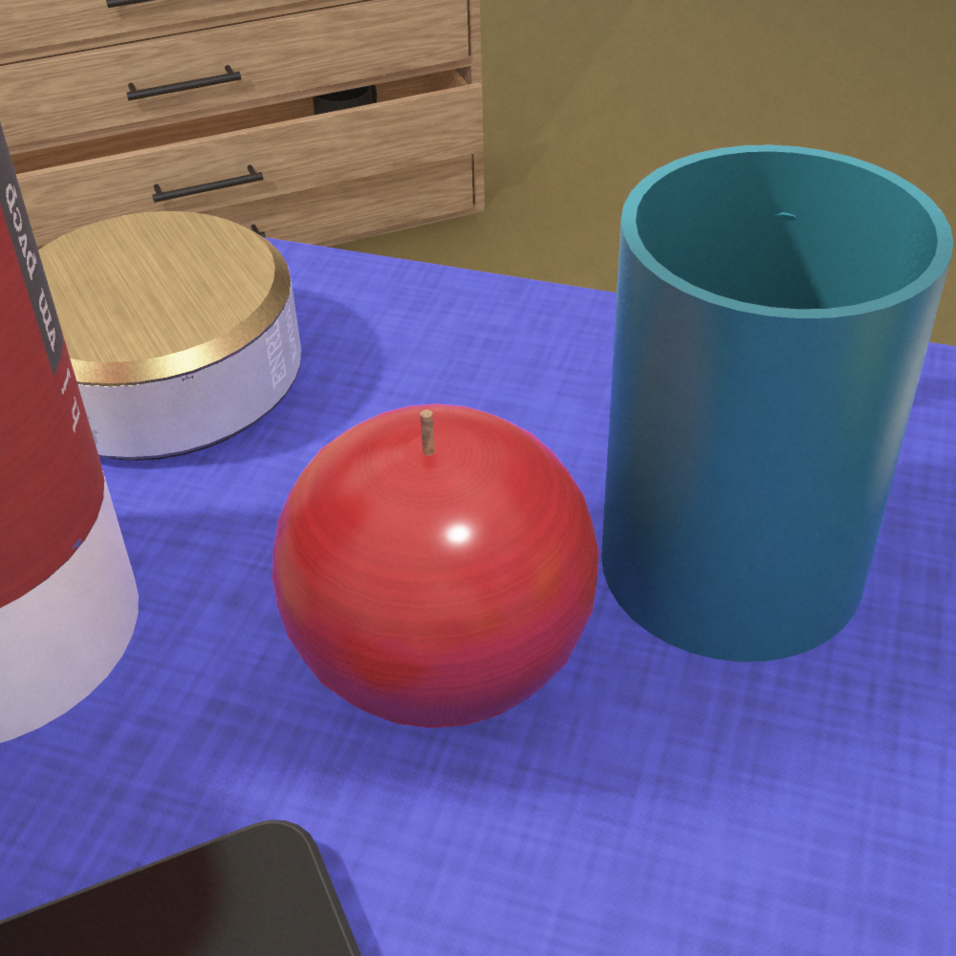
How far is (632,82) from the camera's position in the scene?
236.7 centimetres

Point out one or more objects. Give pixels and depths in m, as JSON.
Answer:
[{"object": "mug", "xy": [762, 394], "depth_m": 0.255}]

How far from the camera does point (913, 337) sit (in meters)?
0.26

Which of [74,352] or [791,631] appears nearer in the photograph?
[791,631]

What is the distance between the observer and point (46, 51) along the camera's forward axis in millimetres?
1645

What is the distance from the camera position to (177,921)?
25.4 cm

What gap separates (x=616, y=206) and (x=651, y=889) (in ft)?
6.11

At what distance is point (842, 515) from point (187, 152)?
62.60 inches

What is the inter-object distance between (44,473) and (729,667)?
0.16 metres

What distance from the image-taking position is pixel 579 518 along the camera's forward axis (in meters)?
0.28

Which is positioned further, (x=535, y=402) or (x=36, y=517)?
(x=535, y=402)

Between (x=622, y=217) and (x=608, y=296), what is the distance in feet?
0.50

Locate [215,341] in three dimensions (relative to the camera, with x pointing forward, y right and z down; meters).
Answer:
(0.351, -0.071, -0.037)

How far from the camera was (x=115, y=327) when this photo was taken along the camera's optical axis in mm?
356

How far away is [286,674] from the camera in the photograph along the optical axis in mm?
310

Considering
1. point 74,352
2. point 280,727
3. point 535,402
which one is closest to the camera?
point 280,727

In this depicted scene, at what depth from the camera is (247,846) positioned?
26.6cm

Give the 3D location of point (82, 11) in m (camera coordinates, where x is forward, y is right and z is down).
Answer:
(1.620, -0.495, -0.583)
